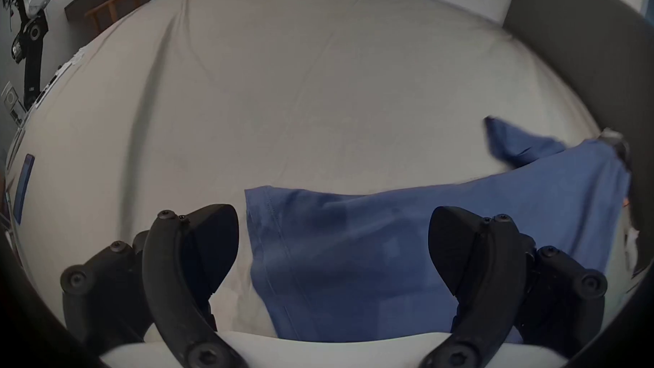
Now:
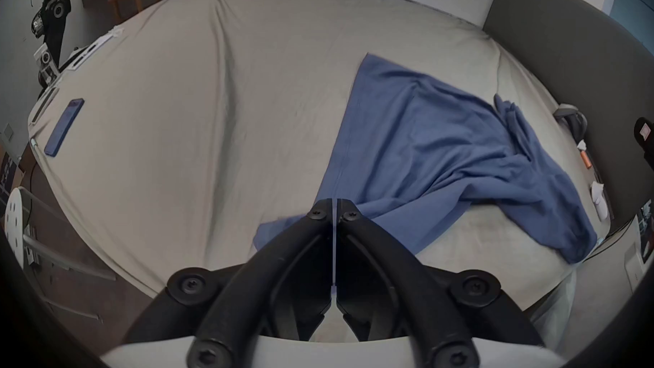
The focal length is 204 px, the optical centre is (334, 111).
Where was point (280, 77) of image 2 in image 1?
[201, 161]
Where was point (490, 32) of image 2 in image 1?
[512, 30]
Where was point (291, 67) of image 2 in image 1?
[224, 133]
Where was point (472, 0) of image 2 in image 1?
out of view
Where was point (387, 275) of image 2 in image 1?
on the gripper
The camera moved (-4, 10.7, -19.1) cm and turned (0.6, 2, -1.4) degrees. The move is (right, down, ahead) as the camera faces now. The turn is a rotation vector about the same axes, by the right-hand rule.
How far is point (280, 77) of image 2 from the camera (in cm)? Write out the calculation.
Same point in image 1: (201, 161)
Lens distortion: too large to triangulate
Depth by eye ~ 35.3 cm
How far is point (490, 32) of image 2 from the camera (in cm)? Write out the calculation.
Same point in image 1: (512, 30)
Lens distortion: too large to triangulate
Depth by eye ~ 107.6 cm
